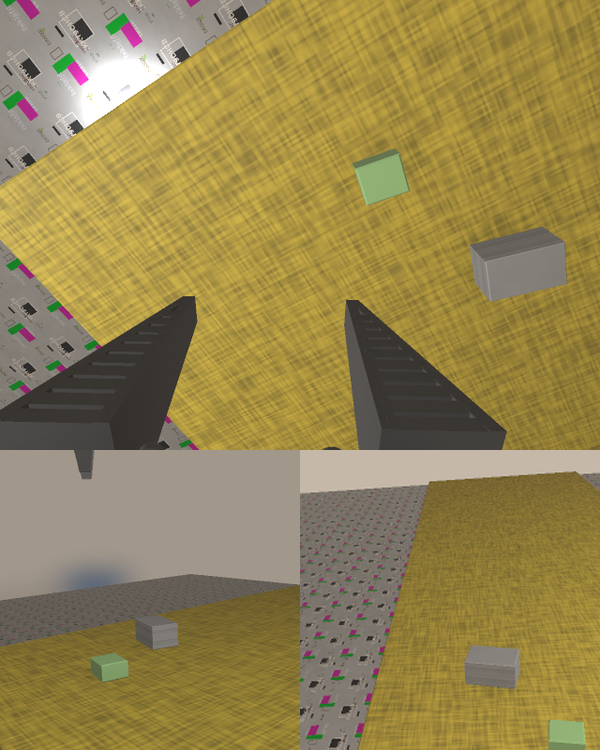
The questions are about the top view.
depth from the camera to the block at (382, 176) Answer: 14.4 inches, roughly.
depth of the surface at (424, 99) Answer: 14.3 inches, roughly.
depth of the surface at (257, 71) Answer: 14.0 inches, roughly.
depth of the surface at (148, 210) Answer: 15.9 inches, roughly.
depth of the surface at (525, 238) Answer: 15.6 inches, roughly.
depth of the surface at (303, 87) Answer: 14.1 inches, roughly.
